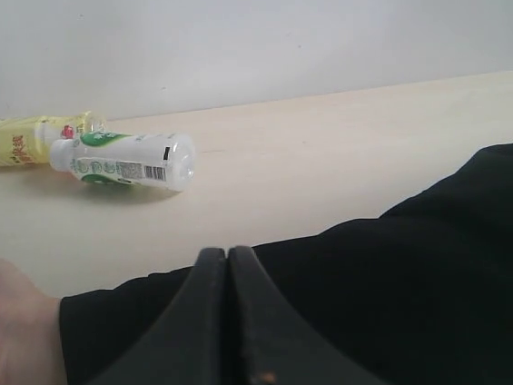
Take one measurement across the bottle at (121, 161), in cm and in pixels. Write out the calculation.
Actual size ≈ 5.2 cm
Edges: (119, 183), (125, 134)
Size in pixels = √((125 - 119)² + (183 - 134)²) = 49 px
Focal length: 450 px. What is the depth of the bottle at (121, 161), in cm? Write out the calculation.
Depth = focal length · actual size / size in pixels = 450 · 5.2 / 49 = 47.8 cm
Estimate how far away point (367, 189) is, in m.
0.469
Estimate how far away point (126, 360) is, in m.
0.067
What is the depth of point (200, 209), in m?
0.479
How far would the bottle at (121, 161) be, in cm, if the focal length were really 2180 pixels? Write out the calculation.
Depth = focal length · actual size / size in pixels = 2180 · 5.2 / 49 = 231.3 cm
